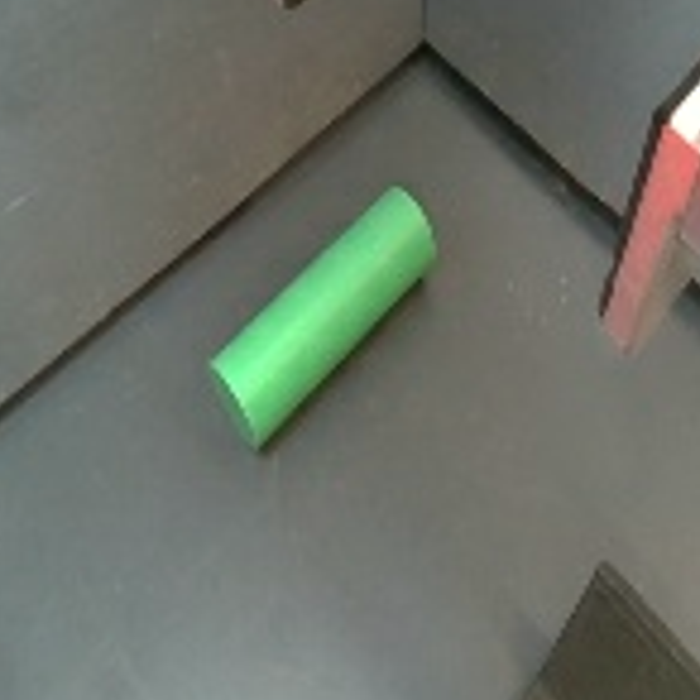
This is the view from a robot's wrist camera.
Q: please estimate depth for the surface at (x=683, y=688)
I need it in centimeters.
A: approx. 23.4 cm
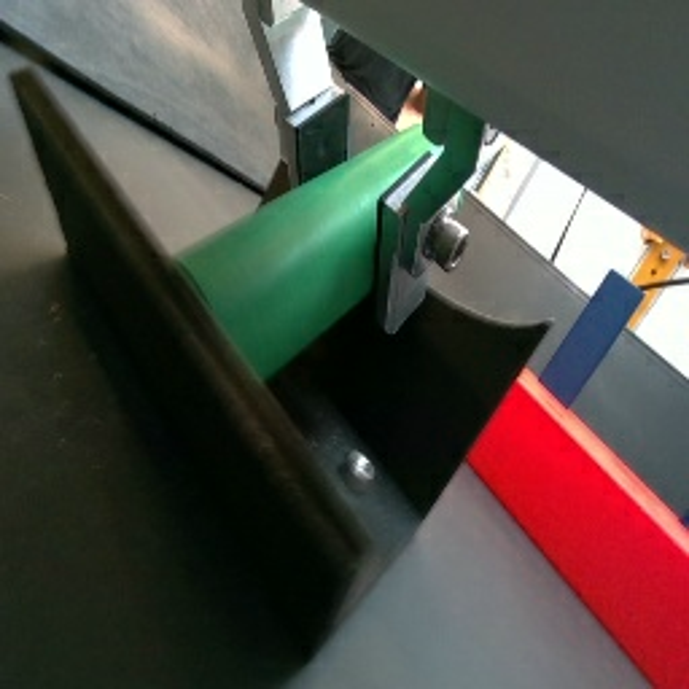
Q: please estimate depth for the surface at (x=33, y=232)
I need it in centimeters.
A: approx. 13.1 cm
